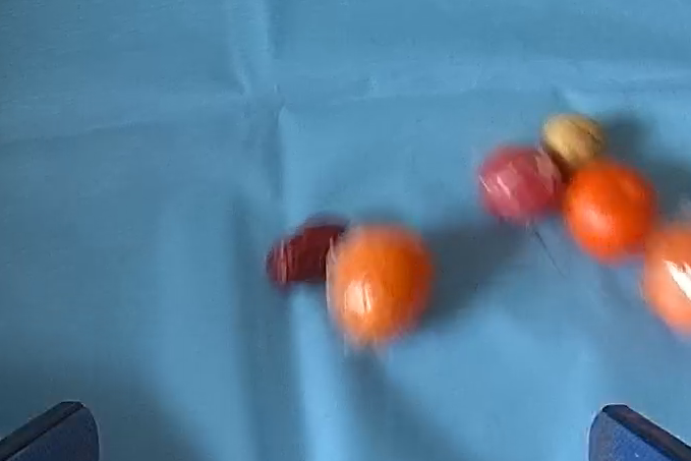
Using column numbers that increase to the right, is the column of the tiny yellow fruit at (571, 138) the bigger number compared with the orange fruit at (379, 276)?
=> yes
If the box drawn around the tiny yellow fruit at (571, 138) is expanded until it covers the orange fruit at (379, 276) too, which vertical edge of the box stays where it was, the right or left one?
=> right
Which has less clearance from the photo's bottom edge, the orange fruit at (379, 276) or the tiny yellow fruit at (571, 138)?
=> the orange fruit
